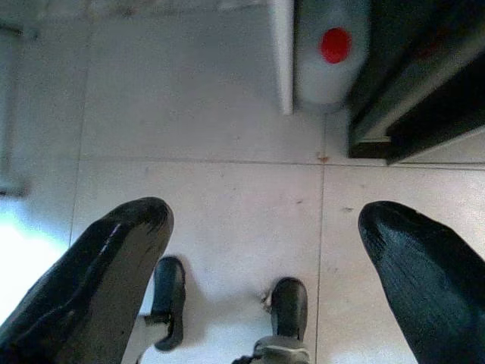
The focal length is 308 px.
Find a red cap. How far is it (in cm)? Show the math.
Location: (333, 49)
Edges: (335, 27), (335, 64)
Size in the image = 64 − 27 = 37 px
Real size ≈ 5.2 cm
Distance from the camera = focal length × real size ÷ size in the image = 308 × 5.2 ÷ 37 = 43.3 cm
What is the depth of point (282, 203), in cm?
67.5
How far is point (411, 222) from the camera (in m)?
0.081
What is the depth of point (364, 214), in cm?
10.1
